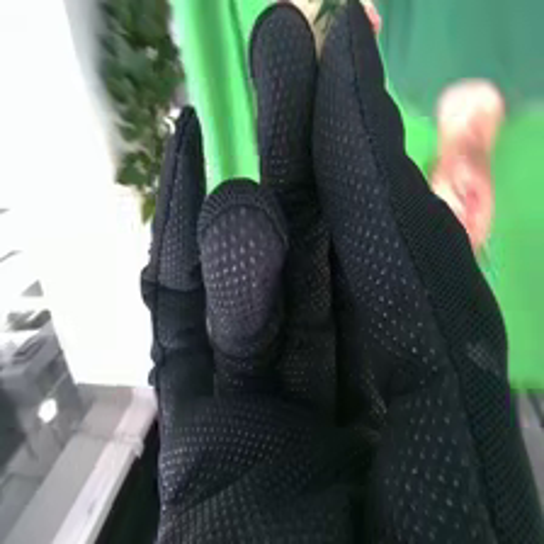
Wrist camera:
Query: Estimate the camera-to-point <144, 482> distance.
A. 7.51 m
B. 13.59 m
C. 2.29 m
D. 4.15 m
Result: C.
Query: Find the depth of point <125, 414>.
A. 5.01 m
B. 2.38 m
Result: B.
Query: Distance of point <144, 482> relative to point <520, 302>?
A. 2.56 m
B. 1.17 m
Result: A.
